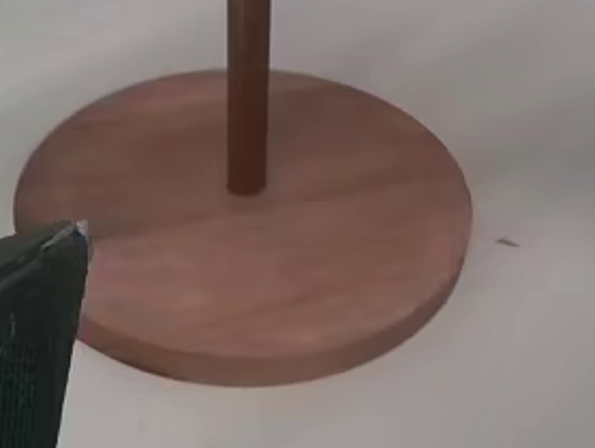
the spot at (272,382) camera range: 21.6 cm
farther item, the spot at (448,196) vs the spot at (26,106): the spot at (26,106)
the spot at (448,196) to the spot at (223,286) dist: 7.8 cm
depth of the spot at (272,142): 28.0 cm
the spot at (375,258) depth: 23.9 cm
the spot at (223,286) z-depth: 23.0 cm
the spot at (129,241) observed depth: 24.2 cm
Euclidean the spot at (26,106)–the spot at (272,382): 16.2 cm
